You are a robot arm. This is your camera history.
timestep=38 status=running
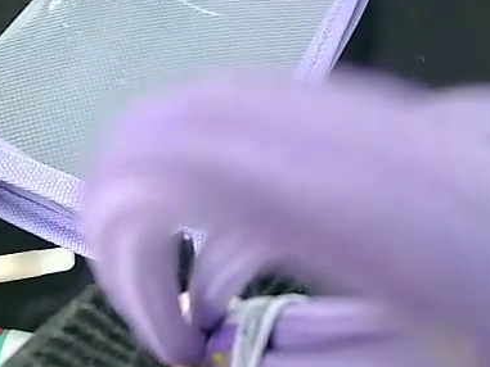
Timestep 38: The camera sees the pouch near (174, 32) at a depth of 29.9cm.
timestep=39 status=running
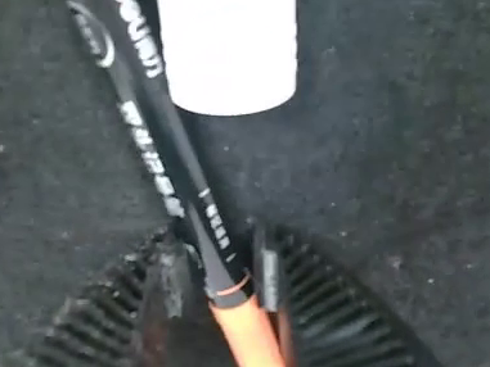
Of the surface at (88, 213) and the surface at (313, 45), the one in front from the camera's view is the surface at (313, 45).
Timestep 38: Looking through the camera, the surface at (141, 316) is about 10.8cm away.
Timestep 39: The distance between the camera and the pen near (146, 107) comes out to 11.6cm.
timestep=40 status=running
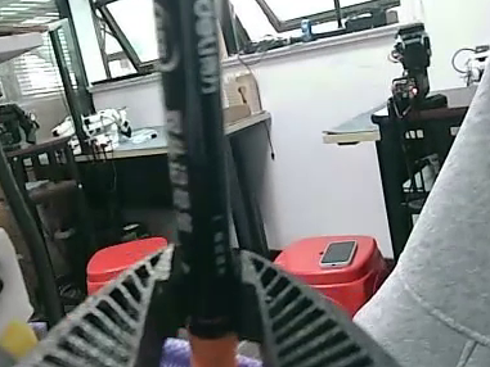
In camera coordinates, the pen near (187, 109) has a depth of 10.8cm.
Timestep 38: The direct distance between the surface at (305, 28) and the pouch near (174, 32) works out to 6.9cm.
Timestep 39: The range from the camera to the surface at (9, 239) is 14.3cm.
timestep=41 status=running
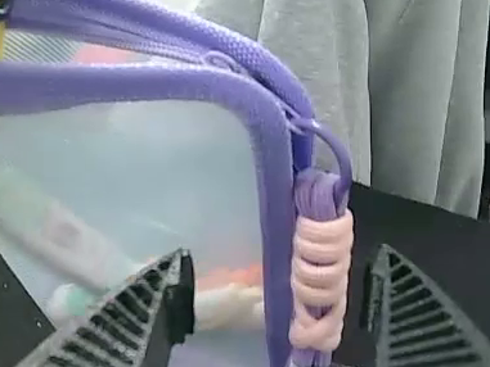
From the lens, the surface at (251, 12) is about 46.0cm away.
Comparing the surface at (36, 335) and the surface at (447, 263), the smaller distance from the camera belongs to the surface at (36, 335).
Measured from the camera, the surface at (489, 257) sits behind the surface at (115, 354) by 29.2cm.
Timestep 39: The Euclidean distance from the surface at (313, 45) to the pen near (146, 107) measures 3.6cm.
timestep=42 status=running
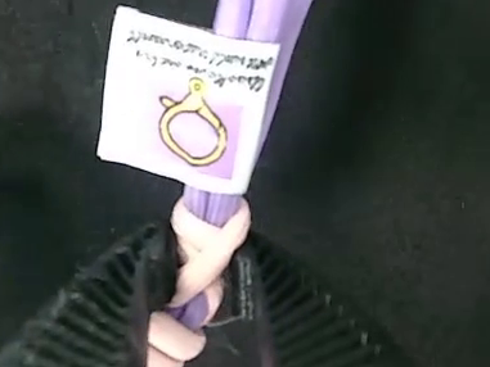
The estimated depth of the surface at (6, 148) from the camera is 17.3cm.
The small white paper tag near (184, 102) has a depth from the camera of 10.5cm.
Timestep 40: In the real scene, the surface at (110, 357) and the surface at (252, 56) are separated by 221.3cm, point to point.
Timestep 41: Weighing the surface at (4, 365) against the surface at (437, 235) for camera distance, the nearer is the surface at (4, 365).
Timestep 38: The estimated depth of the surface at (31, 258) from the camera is 27.8cm.
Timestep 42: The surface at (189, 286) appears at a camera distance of 12.4cm.
